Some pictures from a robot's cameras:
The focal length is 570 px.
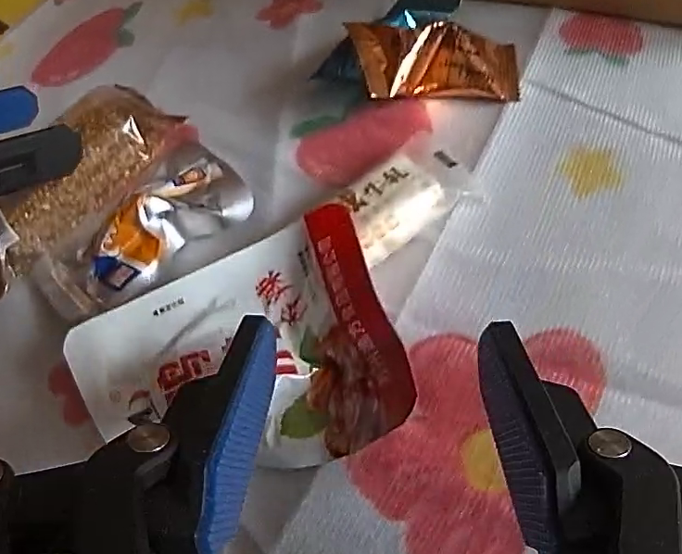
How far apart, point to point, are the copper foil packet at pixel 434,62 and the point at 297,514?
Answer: approximately 14.9 cm
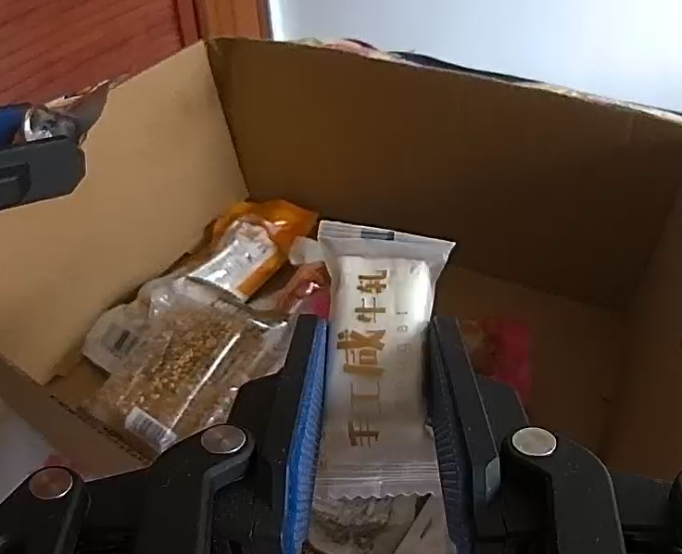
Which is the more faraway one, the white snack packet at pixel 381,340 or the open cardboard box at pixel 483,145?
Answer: the open cardboard box
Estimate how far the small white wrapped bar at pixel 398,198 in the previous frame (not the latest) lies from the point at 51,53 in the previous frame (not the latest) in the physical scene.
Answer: approximately 27.9 cm
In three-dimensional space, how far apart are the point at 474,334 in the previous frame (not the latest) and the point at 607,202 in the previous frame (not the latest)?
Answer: approximately 5.7 cm
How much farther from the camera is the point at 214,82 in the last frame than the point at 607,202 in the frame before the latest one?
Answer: 20.1 cm
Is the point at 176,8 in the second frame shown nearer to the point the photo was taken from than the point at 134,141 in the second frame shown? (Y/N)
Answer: N
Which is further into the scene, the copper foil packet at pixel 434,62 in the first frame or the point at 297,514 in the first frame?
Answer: the copper foil packet at pixel 434,62 in the first frame
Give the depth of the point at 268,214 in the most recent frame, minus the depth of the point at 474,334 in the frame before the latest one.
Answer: 22.9 cm
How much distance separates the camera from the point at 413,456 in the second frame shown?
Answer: approximately 11.2 cm
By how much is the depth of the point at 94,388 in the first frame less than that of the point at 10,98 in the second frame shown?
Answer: 61.1 cm
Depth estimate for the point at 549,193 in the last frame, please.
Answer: approximately 28.3 cm
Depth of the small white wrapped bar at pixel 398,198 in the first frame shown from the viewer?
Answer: approximately 15.6 cm
